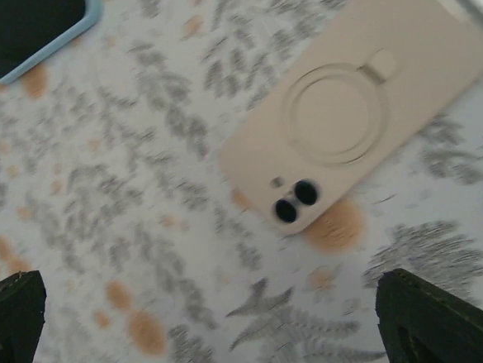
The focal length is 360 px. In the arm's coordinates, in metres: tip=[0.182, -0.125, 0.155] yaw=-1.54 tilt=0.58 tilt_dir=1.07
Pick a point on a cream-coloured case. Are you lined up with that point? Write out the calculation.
Cream-coloured case: pixel (397, 57)
Going straight down, the gripper lands at: (324, 187)
Error right in the image ≈ 0.034 m
Error up in the image ≈ 0.074 m
Image right, in the arm's axes = (cos(yaw), sin(yaw)) = (cos(-1.54), sin(-1.54)) = (0.031, -1.000)
Image up, in the arm's axes = (-sin(yaw), cos(yaw)) = (1.000, 0.031)
Move = error right * image right + error up * image up = 0.034 * (0.031, -1.000) + 0.074 * (1.000, 0.031) = (0.075, -0.032) m
Target = tip + move = (0.182, -0.125) + (0.075, -0.032) = (0.257, -0.157) m
Length of the move = sqrt(0.075^2 + (-0.032)^2) = 0.082 m
Lined up (within 0.02 m)? 0.082 >= 0.02, so no
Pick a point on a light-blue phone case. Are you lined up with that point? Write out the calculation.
Light-blue phone case: pixel (92, 9)
Going straight down, the gripper lands at: (324, 187)
Error right in the image ≈ -0.179 m
Error up in the image ≈ 0.127 m
Image right, in the arm's axes = (cos(yaw), sin(yaw)) = (cos(-1.54), sin(-1.54)) = (0.031, -1.000)
Image up, in the arm's axes = (-sin(yaw), cos(yaw)) = (1.000, 0.031)
Move = error right * image right + error up * image up = -0.179 * (0.031, -1.000) + 0.127 * (1.000, 0.031) = (0.121, 0.183) m
Target = tip + move = (0.182, -0.125) + (0.121, 0.183) = (0.303, 0.058) m
Length of the move = sqrt(0.121^2 + 0.183^2) = 0.219 m
Lined up (within 0.02 m)? 0.219 >= 0.02, so no
